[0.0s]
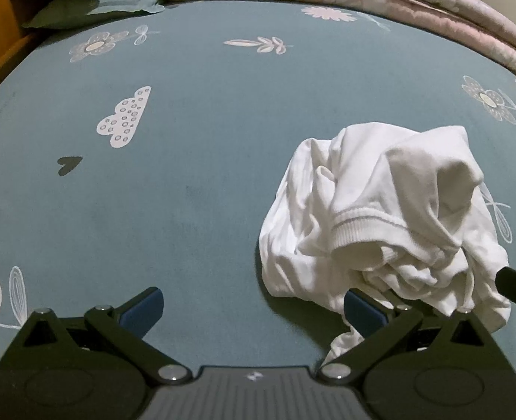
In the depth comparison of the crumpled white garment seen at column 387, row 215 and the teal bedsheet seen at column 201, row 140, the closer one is the crumpled white garment.
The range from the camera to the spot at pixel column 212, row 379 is 0.056 meters.
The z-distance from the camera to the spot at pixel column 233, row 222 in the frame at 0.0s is 0.264 meters.
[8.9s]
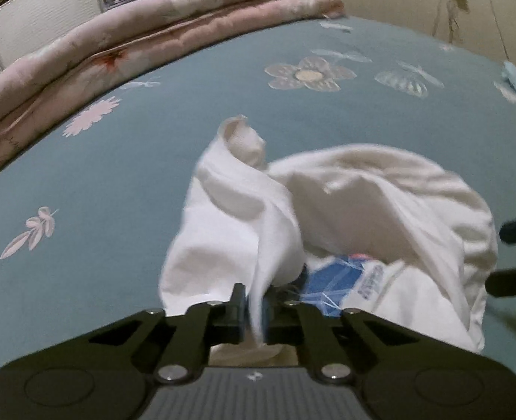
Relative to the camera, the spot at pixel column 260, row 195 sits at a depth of 0.190 meters.
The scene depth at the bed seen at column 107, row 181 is 0.347 meters.
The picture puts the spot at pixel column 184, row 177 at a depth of 0.328 meters.
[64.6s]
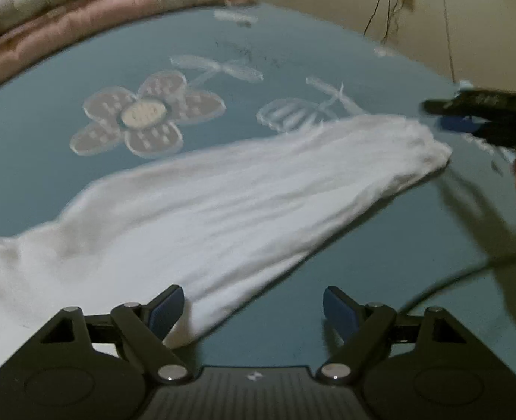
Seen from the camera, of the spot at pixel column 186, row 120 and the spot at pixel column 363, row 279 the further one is the spot at pixel column 186, row 120.
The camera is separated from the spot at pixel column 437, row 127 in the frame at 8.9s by 0.355 meters.
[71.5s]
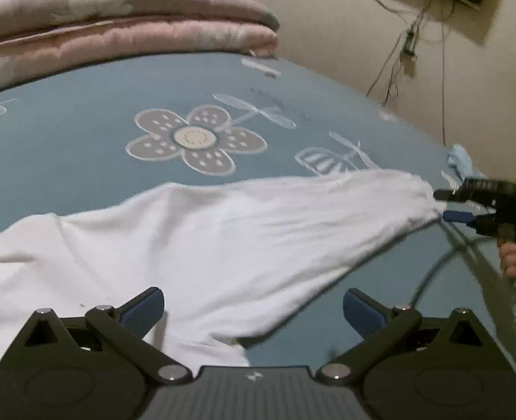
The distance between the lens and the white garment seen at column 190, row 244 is 0.197 meters.
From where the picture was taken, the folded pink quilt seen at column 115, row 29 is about 0.459 meters away.
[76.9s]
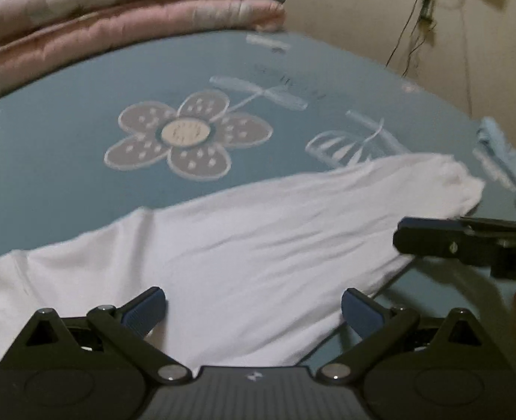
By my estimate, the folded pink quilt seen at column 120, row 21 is 0.430 meters from the camera.
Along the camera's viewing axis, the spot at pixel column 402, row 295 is 0.184 meters out.
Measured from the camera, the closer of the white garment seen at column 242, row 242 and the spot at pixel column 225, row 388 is the spot at pixel column 225, row 388.
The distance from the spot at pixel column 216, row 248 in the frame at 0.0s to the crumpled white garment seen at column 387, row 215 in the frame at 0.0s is 0.150 meters.
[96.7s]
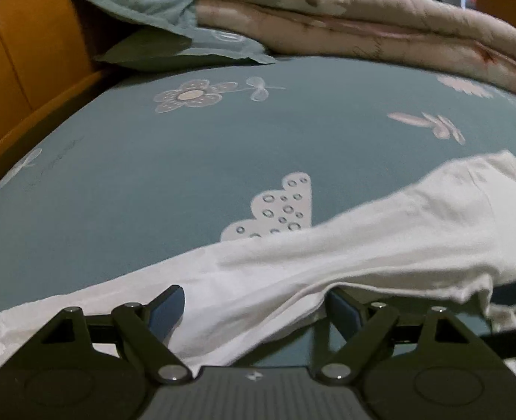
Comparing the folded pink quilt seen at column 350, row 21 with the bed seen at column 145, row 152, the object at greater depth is the folded pink quilt.
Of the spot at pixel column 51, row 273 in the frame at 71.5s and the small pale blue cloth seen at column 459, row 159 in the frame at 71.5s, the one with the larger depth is the small pale blue cloth seen at column 459, row 159 in the frame at 71.5s.
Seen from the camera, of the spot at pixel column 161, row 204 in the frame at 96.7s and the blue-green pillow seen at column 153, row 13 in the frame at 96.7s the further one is the blue-green pillow seen at column 153, row 13 in the frame at 96.7s.
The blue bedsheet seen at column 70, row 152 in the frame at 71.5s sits 0.249 meters from the camera.
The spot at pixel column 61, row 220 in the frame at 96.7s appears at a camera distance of 0.257 meters.
